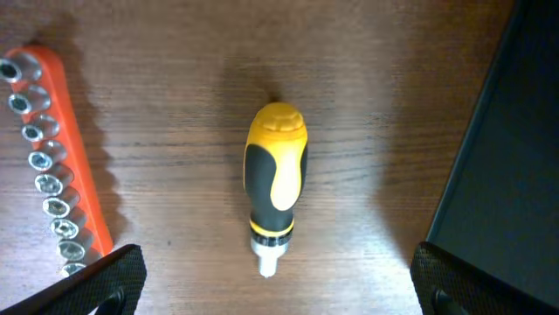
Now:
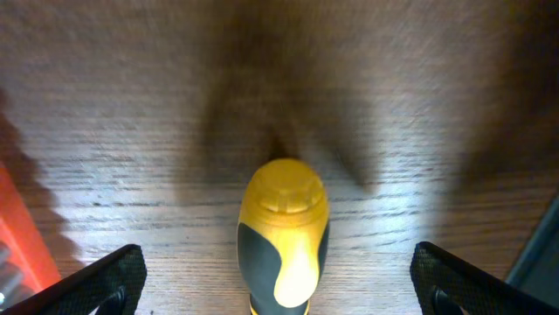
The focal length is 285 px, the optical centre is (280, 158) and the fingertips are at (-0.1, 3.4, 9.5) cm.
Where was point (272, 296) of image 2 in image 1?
[269, 197]
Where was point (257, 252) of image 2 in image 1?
[259, 163]
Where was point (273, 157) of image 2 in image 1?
[270, 102]
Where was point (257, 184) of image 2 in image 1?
[260, 115]
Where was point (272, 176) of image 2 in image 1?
[270, 110]
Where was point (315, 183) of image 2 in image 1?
[298, 115]
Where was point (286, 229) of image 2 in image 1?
[280, 142]
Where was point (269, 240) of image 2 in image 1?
[268, 150]
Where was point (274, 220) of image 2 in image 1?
[272, 135]
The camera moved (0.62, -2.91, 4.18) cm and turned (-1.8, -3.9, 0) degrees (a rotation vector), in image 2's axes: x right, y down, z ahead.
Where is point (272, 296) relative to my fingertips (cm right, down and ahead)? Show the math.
Match in image 1: (269, 197)
Lens distortion: small
Corrected for the turn = (269, 197) rotated by (1.8, 3.9, 0) degrees = (288, 188)
Shift in y = 188 − 296 = -108 px
Pixels from centre = 188 − 158 = 30 px
Depth = (focal length × move down − pixels from centre × move ahead) ÷ shift = (285 × (-2.91) − 30 × 4.18) ÷ (-108) = (-829.35 − 125.4) ÷ (-108) = -954.75 ÷ (-108) = 8.8 cm
Right of the camera = (x − centre x) × depth ÷ focal length = (272 − 280) × 8.8 ÷ 285 = -0.2 cm
Down from the camera = (y − centre y) × depth ÷ focal length = (296 − 158) × 8.8 ÷ 285 = 4.3 cm
From the fingertips = (right, down, depth) − fingertips = (-0.2, 4.3, 8.8) − (-0.1, 3.4, 9.5) = (-0.1, 0.9, -0.7) cm
Would the fingertips close on that exact spot? yes
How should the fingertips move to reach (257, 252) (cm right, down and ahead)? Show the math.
Match in image 1: (259, 163)
Lens distortion: small
Corrected for the turn = (259, 163) rotated by (1.8, 3.9, 0) degrees = (278, 154)
Shift in y = 154 − 252 = -98 px
Pixels from centre = 154 − 158 = -4 px
Depth = (focal length × move down − pixels from centre × move ahead) ÷ shift = (285 × (-2.91) − (-4) × 4.18) ÷ (-98) = (-829.35 − (-16.72)) ÷ (-98) = -812.63 ÷ (-98) = 8.3 cm
Right of the camera = (x − centre x) × depth ÷ focal length = (257 − 280) × 8.3 ÷ 285 = -0.7 cm
Down from the camera = (y − centre y) × depth ÷ focal length = (252 − 158) × 8.3 ÷ 285 = 2.7 cm
From the fingertips = (right, down, depth) − fingertips = (-0.7, 2.7, 8.3) − (-0.1, 3.4, 9.5) = (-0.6, -0.7, -1.2) cm
Would the fingertips close on that exact spot? maybe
